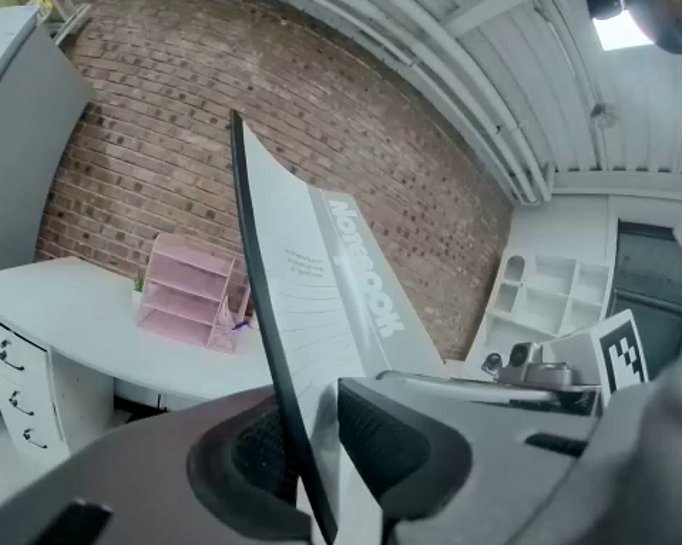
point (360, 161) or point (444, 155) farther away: point (444, 155)
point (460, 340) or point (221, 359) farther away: point (460, 340)
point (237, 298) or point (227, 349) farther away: point (237, 298)
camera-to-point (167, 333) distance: 50.3 centimeters
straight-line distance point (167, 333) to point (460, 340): 226.1 centimeters
